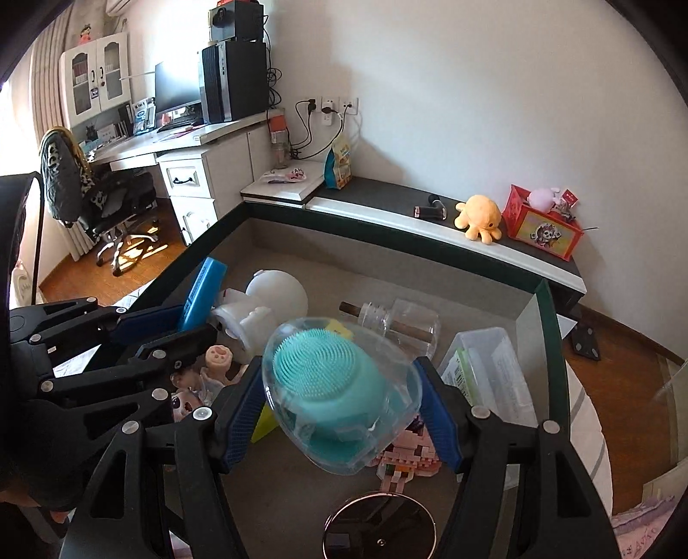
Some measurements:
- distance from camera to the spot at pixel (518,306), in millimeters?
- It's roughly 194 mm from the lens.
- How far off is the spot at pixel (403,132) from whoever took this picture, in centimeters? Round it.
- About 96 cm.
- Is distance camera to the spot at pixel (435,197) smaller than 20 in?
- no
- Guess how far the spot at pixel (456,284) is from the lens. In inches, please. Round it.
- It's about 8 in away.
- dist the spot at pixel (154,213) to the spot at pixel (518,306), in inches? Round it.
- Looks like 92 in.
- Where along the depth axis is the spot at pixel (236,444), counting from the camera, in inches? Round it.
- It's roughly 3 in from the lens.
